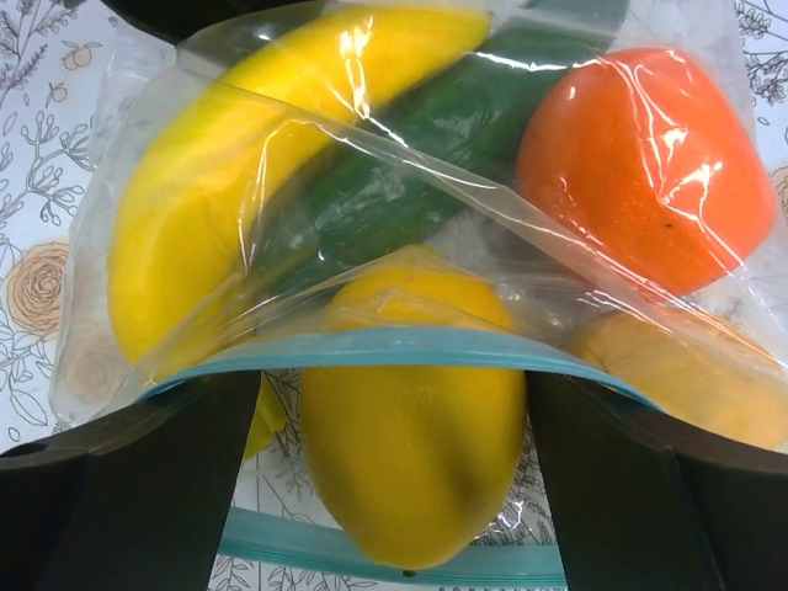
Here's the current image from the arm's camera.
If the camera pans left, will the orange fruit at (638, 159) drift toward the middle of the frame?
no
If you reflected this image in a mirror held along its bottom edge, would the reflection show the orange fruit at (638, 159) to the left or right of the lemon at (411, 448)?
right
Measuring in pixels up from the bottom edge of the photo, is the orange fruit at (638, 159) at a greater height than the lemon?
yes
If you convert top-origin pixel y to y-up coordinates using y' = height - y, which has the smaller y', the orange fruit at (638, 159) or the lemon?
the lemon
